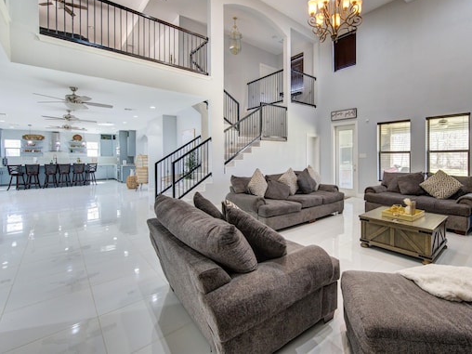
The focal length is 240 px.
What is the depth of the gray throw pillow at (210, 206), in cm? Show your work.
Opposite edges: (193, 195), (224, 219)
Real size ≈ 33.7 cm
Apparent size = √((224 − 193)² + (219 − 195)²) = 39 px
Depth = focal length × real size / apparent size = 240 × 33.7 / 39 = 207.4 cm
